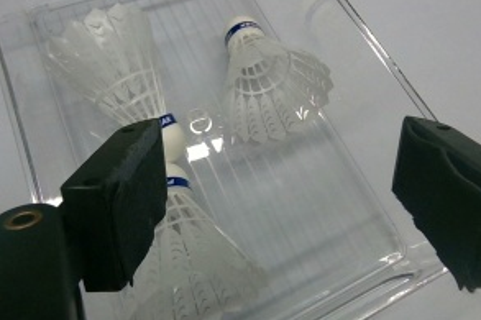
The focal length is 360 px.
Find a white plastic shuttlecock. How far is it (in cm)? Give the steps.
Location: (278, 79)
Edge pixels: (226, 80), (328, 77)
Span in pixels = √((328 − 226)² + (80 − 77)²) = 102 px
Real span ≈ 6.3 cm
Distance = focal length × real span / span in pixels = 360 × 6.3 / 102 = 22.2 cm
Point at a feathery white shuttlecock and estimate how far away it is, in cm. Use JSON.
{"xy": [102, 53], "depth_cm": 17.4}
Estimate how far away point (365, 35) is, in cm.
27.0
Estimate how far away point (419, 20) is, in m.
0.282
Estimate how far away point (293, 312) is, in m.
0.187
